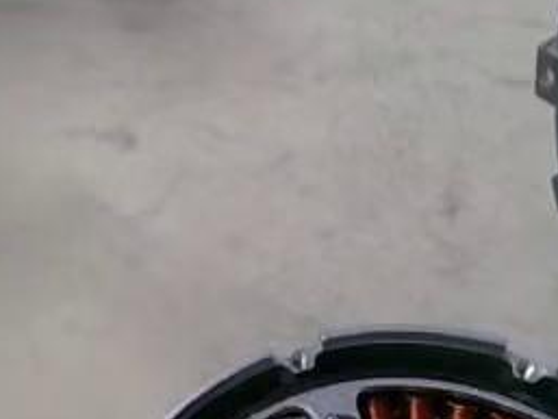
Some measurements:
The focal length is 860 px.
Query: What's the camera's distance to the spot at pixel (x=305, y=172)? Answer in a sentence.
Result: The spot at pixel (x=305, y=172) sits 20.3 centimeters from the camera.
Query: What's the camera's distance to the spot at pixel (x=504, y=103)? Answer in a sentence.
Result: The spot at pixel (x=504, y=103) sits 21.8 centimeters from the camera.
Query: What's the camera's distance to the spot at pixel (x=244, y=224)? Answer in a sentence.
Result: The spot at pixel (x=244, y=224) sits 19.3 centimeters from the camera.
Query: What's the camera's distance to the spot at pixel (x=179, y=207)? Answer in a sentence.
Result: The spot at pixel (x=179, y=207) sits 19.6 centimeters from the camera.
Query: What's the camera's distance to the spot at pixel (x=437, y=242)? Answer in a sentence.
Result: The spot at pixel (x=437, y=242) sits 18.9 centimeters from the camera.
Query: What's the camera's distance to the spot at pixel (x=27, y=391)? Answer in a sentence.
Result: The spot at pixel (x=27, y=391) sits 16.2 centimeters from the camera.
